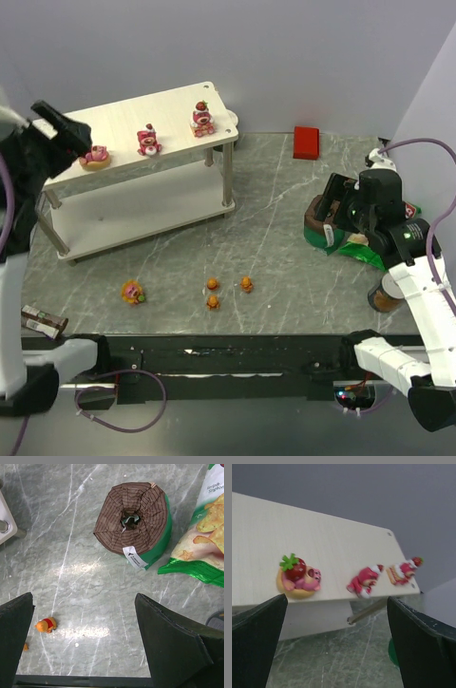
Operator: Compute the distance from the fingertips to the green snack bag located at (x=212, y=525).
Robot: about 0.243m
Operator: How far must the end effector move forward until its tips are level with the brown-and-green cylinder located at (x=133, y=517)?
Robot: about 0.186m
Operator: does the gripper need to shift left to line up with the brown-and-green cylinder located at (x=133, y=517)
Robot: no
